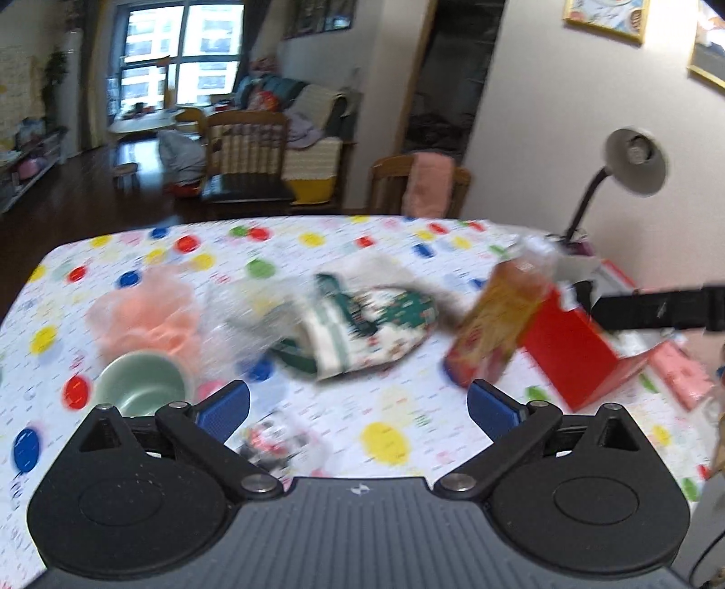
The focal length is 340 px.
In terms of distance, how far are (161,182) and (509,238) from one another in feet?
8.77

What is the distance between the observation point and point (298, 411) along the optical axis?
0.30 metres

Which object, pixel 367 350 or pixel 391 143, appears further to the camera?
pixel 391 143

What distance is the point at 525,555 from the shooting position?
1.44 inches

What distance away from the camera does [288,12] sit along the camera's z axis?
9.043 ft

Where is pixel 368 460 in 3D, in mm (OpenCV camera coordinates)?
(8, 142, 277)

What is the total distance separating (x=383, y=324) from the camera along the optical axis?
0.36 m

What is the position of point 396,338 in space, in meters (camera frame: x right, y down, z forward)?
(0.039, 0.041, 0.358)

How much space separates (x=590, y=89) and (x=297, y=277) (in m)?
0.95

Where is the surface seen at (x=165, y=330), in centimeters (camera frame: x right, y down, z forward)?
(-16.6, 2.7, 25.7)

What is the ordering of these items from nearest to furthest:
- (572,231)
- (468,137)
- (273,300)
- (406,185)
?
(273,300) → (572,231) → (406,185) → (468,137)

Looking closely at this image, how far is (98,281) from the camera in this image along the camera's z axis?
0.38 meters

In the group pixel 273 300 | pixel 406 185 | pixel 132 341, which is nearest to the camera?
pixel 132 341

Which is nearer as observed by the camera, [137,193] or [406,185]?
[406,185]

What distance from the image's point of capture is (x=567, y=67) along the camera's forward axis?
2.255 feet

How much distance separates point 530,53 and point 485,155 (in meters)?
0.43

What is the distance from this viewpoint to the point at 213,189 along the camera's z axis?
4.602ft

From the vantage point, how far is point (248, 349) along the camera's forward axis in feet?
1.13

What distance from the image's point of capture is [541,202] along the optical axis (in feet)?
3.03

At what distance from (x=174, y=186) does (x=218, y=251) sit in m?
2.06

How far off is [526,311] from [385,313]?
153 mm

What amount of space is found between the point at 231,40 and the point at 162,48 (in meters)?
0.91

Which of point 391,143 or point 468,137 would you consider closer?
point 391,143
